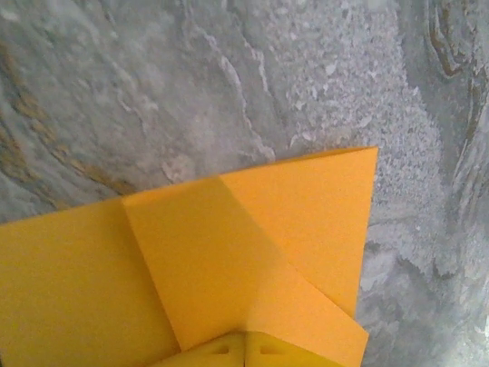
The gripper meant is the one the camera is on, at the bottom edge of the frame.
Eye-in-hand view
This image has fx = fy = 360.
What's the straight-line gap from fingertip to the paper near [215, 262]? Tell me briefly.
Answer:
It measures 3.0 centimetres.
